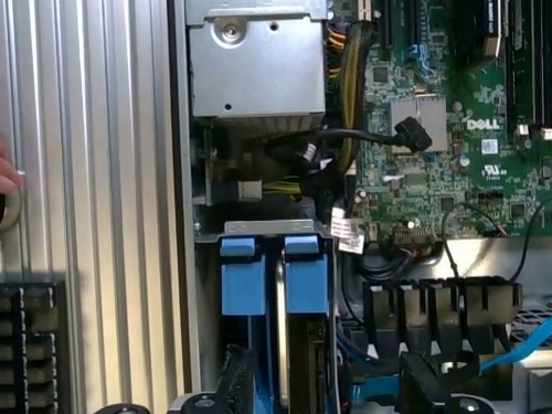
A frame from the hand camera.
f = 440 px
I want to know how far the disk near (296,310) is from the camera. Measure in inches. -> The distance between the lens and the disk near (296,310) is 8.6 inches.
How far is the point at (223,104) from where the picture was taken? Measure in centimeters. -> The estimated depth of the point at (223,104) from the camera is 20.5 centimeters.
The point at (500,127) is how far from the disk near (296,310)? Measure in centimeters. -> The actual distance between the disk near (296,310) and the point at (500,127) is close to 24.4 centimeters.
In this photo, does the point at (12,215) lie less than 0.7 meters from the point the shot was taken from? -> Yes.
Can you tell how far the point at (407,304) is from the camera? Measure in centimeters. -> From the viewpoint of this photo, the point at (407,304) is 28.0 centimeters away.
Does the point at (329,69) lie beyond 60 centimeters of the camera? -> No.
